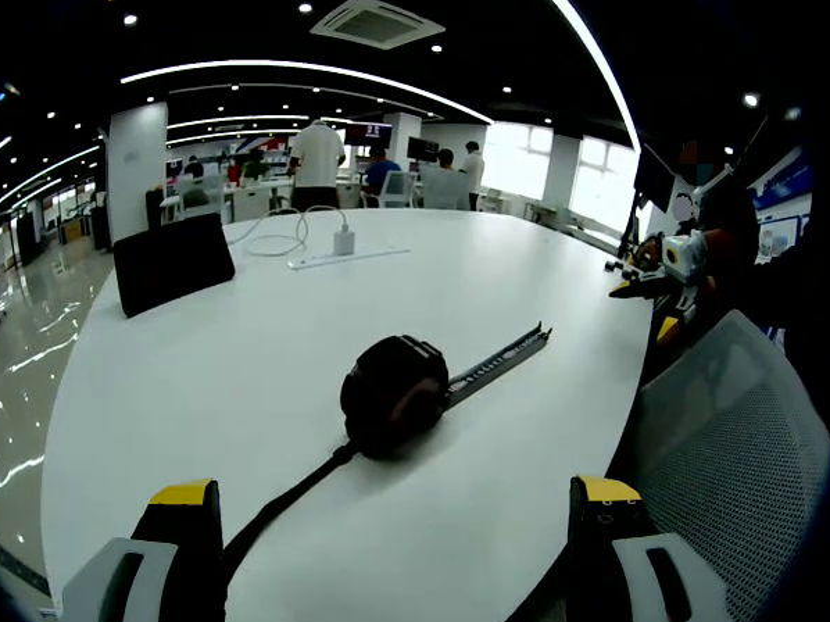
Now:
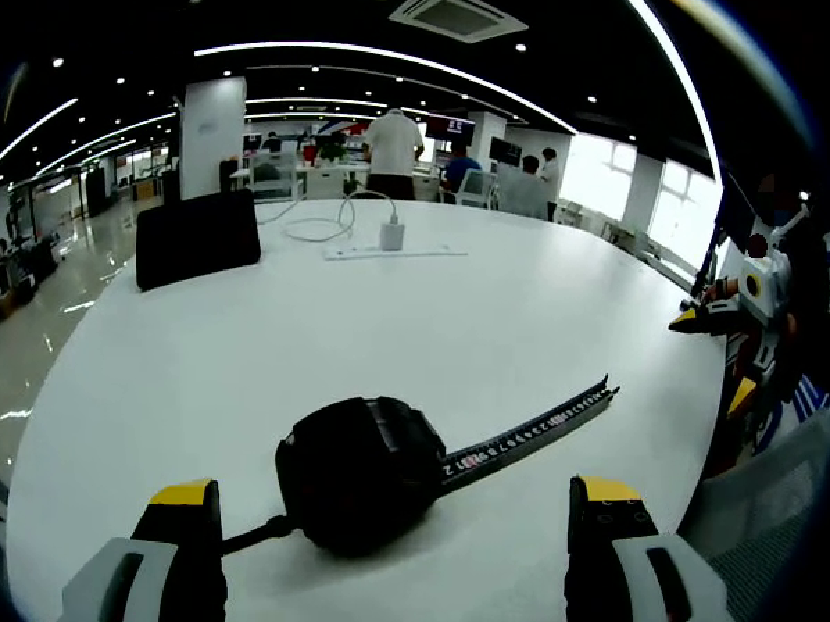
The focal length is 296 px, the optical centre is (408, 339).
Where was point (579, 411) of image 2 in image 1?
[524, 348]
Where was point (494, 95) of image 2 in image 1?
[410, 95]
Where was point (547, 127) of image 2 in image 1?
[462, 120]
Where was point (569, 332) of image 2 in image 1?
[505, 299]
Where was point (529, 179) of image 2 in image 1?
[448, 173]
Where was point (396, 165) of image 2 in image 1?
[320, 176]
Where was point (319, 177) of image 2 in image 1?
[246, 196]
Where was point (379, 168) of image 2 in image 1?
[305, 181]
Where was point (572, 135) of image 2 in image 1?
[487, 125]
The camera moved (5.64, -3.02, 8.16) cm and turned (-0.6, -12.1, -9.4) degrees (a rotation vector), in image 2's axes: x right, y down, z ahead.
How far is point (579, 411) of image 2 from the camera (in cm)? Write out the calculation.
Same point in image 1: (524, 348)
Lens distortion: too large to triangulate
Depth by eye ≈ 24.3 cm
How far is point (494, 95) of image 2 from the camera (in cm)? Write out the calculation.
Same point in image 1: (410, 95)
Lens distortion: too large to triangulate
Depth by eye ≈ 390.9 cm
